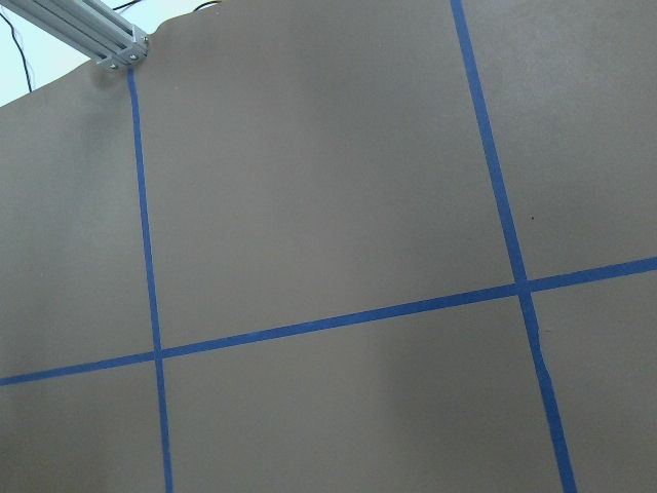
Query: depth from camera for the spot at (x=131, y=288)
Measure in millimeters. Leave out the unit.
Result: 565
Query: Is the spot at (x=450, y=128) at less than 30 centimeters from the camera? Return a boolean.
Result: False
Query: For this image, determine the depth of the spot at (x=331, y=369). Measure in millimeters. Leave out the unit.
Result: 460
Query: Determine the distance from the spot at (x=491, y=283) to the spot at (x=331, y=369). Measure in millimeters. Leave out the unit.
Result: 171
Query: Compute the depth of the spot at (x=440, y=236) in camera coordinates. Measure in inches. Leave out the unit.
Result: 17.2
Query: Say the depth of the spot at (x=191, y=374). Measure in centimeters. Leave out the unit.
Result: 51.7
